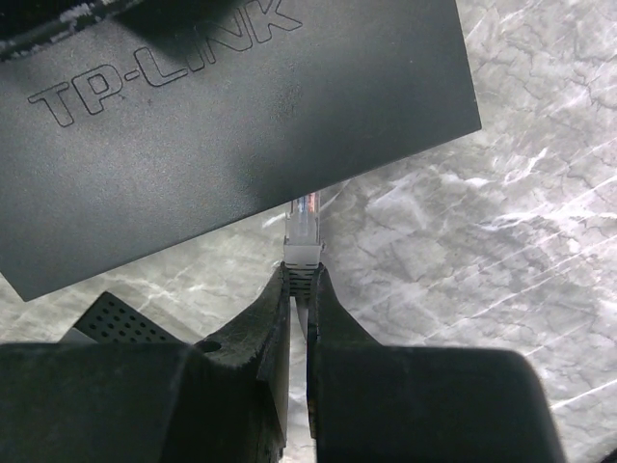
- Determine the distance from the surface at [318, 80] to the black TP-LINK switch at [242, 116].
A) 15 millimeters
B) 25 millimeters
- B
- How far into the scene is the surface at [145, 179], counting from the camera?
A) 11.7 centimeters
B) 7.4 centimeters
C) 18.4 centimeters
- A
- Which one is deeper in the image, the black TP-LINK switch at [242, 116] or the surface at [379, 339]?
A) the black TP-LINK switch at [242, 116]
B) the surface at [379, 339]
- B
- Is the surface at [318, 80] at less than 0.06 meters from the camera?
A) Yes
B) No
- B
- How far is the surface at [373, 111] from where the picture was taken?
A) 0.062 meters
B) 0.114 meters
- B
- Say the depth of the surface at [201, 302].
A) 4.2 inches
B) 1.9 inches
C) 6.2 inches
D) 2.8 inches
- C
